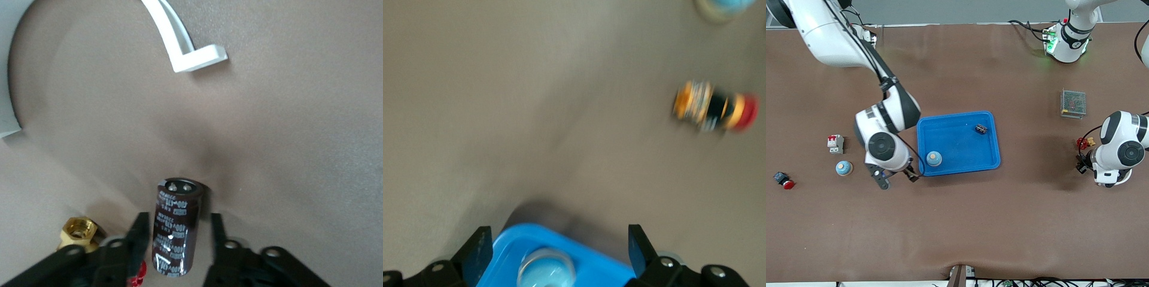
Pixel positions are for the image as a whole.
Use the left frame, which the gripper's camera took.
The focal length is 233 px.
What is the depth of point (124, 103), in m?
0.163
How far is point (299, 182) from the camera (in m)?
0.148
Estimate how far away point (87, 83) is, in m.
0.166
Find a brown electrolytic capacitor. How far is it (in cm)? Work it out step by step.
Pixel: (177, 229)
Endpoints: (167, 275), (182, 178)
Apparent span = √((182 - 167)² + (275 - 178)²) = 98 px
Actual span ≈ 6.6 cm
Depth = focal length × actual span / apparent span = 233 × 6.6 / 98 = 15.7 cm
